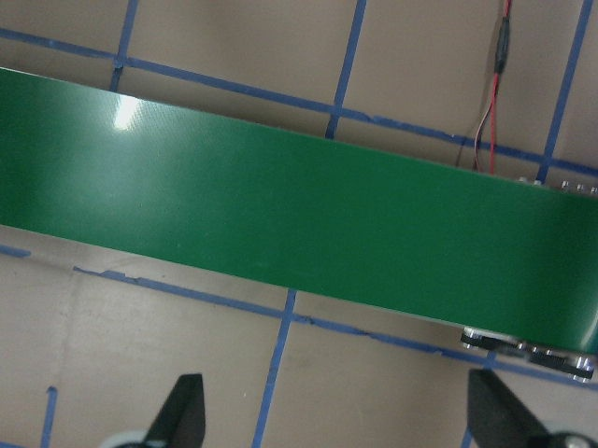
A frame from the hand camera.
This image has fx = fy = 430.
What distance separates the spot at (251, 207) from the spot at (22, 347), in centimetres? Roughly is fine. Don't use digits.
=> Thirty-three centimetres
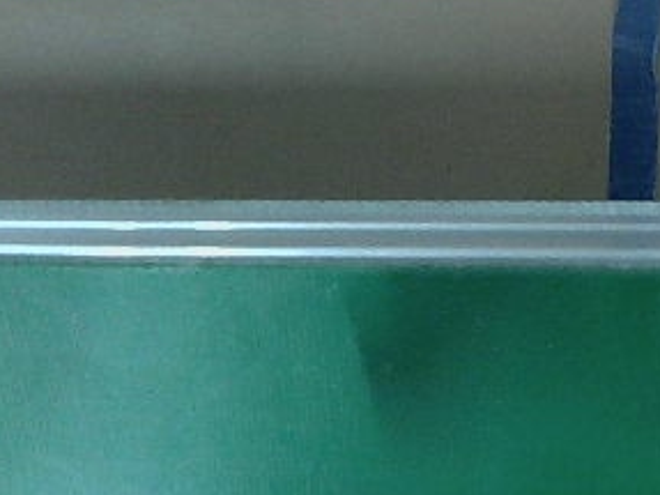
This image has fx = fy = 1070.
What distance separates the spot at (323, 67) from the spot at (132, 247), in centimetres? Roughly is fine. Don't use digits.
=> Seven centimetres
